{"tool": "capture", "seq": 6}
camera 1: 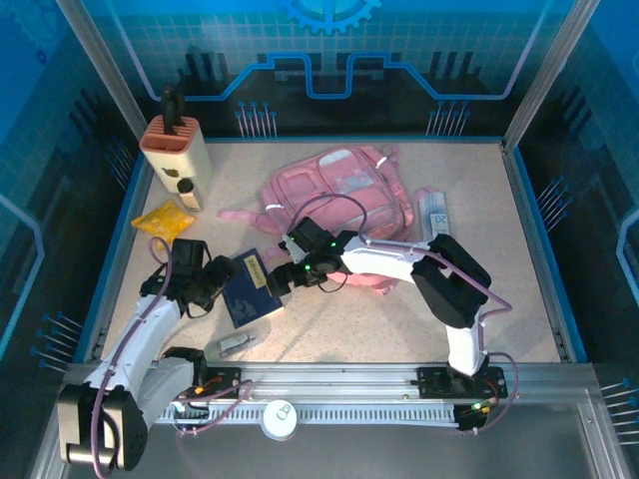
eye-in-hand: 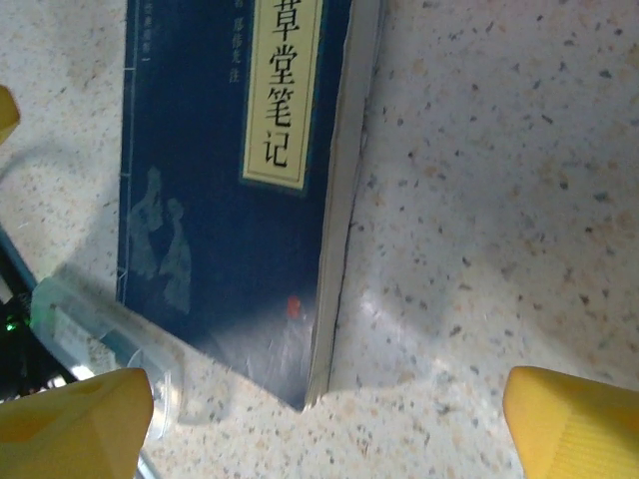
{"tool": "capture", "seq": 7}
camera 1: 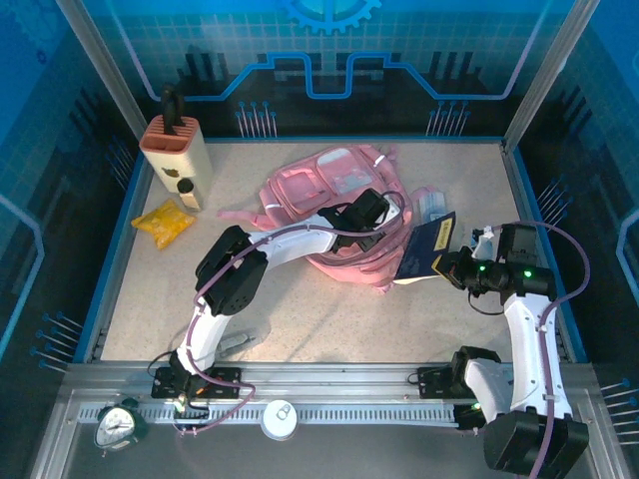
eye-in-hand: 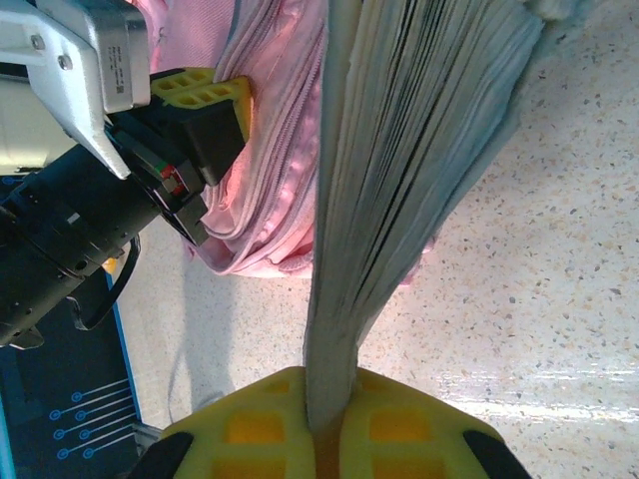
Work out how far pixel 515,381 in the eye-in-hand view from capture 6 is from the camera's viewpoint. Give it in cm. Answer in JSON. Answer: {"estimate_cm": 8.8}
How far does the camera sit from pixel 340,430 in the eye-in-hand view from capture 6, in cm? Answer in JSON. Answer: {"estimate_cm": 14.8}
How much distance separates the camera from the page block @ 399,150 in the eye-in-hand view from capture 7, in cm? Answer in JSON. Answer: {"estimate_cm": 7.0}
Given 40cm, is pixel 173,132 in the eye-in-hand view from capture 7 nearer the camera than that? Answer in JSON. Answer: {"estimate": true}
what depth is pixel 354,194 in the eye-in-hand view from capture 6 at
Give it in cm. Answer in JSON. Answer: {"estimate_cm": 13.4}
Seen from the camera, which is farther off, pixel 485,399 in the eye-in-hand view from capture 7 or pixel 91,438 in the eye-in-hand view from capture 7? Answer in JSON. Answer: {"estimate": "pixel 91,438 in the eye-in-hand view from capture 7"}
